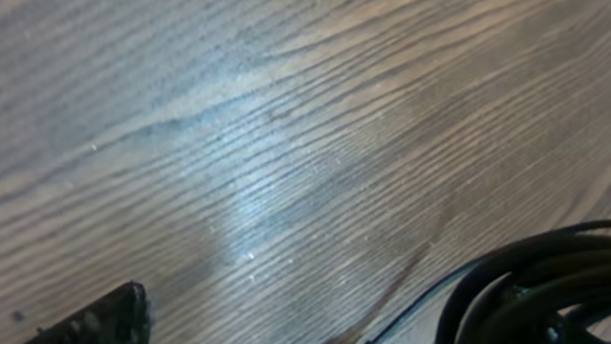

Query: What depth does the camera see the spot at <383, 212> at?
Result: Approx. 24.1 cm
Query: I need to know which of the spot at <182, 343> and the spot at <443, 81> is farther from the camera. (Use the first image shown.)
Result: The spot at <443, 81>
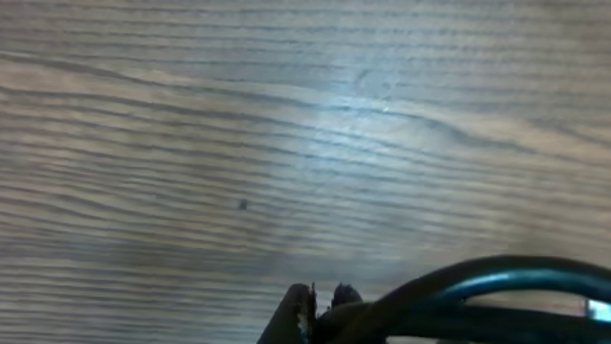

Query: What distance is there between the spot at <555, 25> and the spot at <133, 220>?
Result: Approx. 21.5 cm
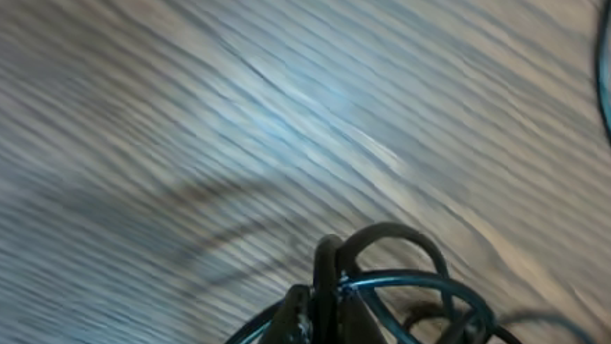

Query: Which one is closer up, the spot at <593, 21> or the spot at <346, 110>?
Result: The spot at <346, 110>
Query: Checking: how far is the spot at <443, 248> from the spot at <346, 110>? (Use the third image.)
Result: Approx. 8.0 cm
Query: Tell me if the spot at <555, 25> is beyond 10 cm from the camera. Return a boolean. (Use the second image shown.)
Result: True
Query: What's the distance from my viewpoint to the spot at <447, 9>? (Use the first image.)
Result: Approx. 26.3 cm
